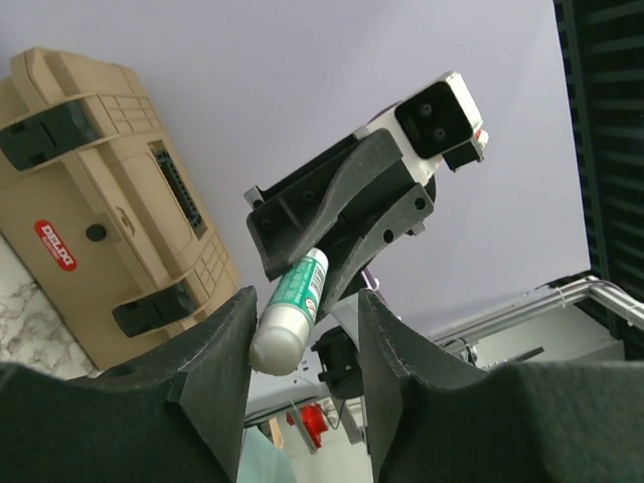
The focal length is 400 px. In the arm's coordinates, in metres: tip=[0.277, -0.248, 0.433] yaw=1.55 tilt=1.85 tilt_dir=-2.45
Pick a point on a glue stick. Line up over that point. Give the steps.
Glue stick: at (287, 319)
Where the gripper would land: (306, 296)
Gap right in the image ≈ 0.000 m
Gap up in the image ≈ -0.018 m
Image right, in the arm's axes = (cos(yaw), sin(yaw)) = (cos(1.55), sin(1.55)) = (0.021, 1.000)
Image up, in the arm's axes = (-sin(yaw), cos(yaw)) = (-1.000, 0.021)
Move = gap right × image right + gap up × image up = 0.000 × (0.021, 1.000) + (-0.018) × (-1.000, 0.021) = (0.018, 0.000) m
Target = tip + move = (0.277, -0.248) + (0.018, 0.000) = (0.295, -0.248) m
Length of the move = √(0.018² + 0.000²) = 0.018 m
Lined up to begin with (within 0.02 m)? 0.018 < 0.02, so yes
